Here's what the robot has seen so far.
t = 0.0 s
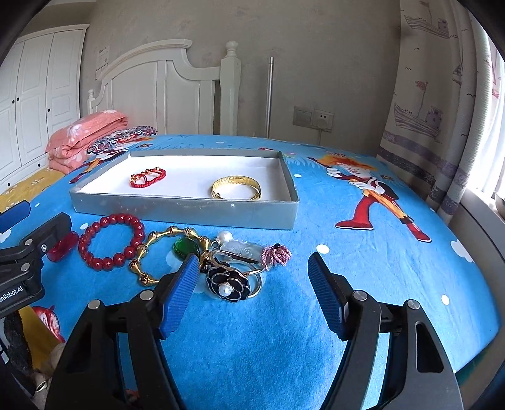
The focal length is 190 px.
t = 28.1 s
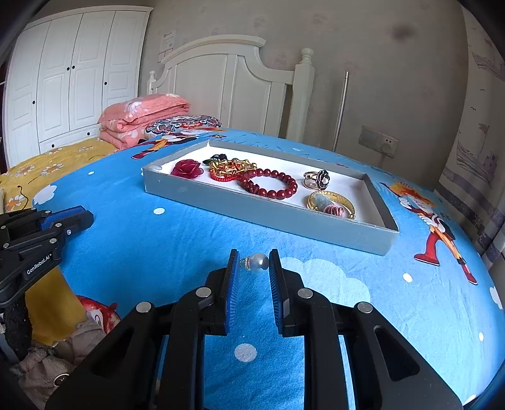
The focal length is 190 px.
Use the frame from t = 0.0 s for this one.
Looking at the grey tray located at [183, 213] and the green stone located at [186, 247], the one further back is the grey tray.
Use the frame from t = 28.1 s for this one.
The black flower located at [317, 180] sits twenty-six centimetres from the camera.
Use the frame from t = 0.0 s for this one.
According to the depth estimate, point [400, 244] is eighteen centimetres from the camera.
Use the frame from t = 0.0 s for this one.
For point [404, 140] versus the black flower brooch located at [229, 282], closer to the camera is the black flower brooch located at [229, 282].
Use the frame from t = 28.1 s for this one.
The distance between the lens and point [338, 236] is seventeen centimetres.
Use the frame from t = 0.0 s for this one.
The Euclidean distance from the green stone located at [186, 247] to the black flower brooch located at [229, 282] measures six centimetres.
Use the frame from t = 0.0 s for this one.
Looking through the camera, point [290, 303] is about twelve centimetres away.
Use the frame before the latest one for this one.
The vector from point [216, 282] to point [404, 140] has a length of sixty-one centimetres.
